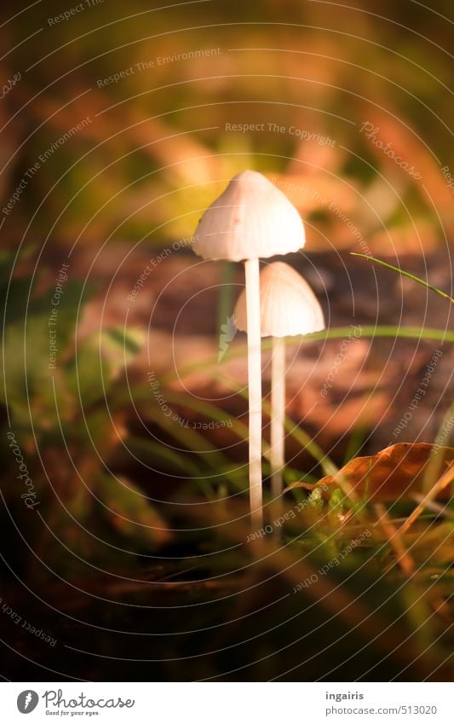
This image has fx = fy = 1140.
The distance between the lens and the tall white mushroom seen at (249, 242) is 19.9 cm.
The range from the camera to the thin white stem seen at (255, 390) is 21.3 cm.
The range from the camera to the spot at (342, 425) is 23.3 cm.
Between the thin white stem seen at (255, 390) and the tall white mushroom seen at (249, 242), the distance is 3.0 cm.
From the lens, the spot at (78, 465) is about 22.0 cm away.
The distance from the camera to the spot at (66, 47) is 23.0 cm.
